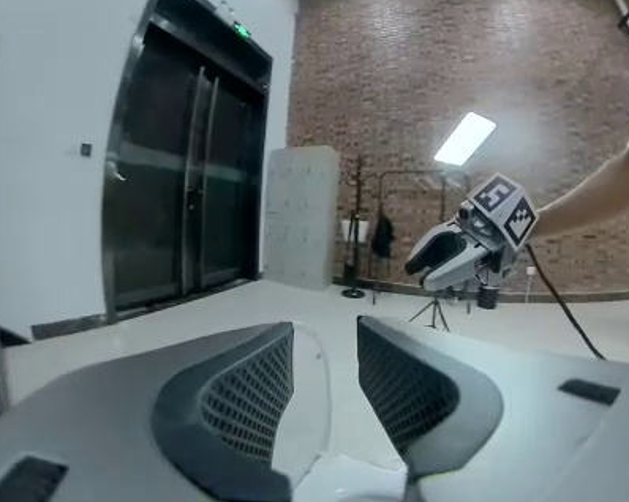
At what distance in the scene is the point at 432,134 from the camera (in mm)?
2544

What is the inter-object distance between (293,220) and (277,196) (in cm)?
40.3

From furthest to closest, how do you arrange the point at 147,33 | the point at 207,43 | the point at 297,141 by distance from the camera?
the point at 297,141, the point at 207,43, the point at 147,33

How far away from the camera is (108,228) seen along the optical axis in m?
1.547

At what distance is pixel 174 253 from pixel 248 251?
1.082 metres

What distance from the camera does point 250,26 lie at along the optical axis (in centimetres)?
223.4

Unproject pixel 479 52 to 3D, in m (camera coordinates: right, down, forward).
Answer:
(2.197, -2.513, 2.037)

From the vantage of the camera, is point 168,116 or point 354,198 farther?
point 354,198

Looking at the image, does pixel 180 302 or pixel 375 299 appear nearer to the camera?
pixel 180 302

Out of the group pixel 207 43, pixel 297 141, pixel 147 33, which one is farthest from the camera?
pixel 297 141

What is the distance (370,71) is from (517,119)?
209.5cm

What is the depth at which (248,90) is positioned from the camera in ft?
8.664

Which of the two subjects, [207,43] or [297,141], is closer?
[207,43]

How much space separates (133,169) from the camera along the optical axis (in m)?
1.733

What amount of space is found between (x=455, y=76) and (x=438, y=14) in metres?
1.131

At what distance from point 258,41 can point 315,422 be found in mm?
3978

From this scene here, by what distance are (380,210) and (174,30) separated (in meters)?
2.949

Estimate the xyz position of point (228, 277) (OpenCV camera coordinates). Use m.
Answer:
(-1.114, 0.358, 3.062)

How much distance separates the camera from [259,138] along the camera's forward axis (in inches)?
115.58

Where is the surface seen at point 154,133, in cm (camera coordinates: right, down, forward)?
(-151.9, -103.2, 181.3)

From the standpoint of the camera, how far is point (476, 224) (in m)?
0.299

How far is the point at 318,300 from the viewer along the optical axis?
9.001 ft

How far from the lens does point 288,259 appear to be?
3.164 metres
